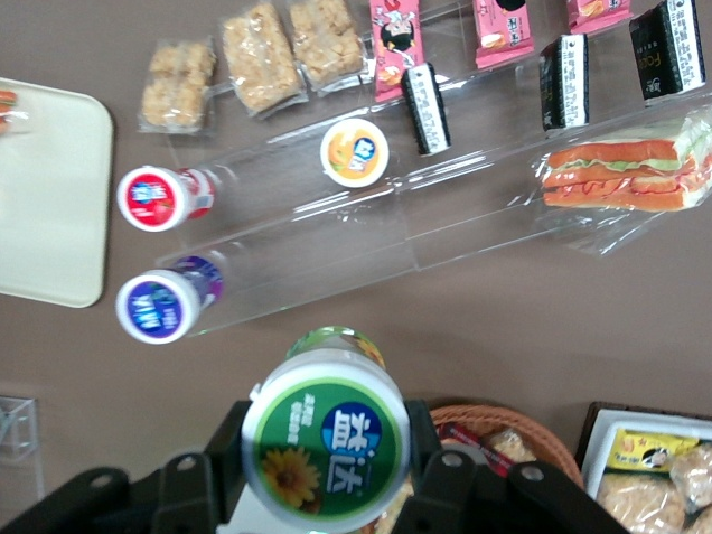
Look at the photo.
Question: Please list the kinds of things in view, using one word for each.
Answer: Gum, sandwich, snacks, tray, basket, rack, gripper

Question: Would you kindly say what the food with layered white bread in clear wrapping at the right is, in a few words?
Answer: A wrapped sandwich

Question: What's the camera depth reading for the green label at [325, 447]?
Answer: 13.2 cm

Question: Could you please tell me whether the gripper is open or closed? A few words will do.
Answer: Closed around a container

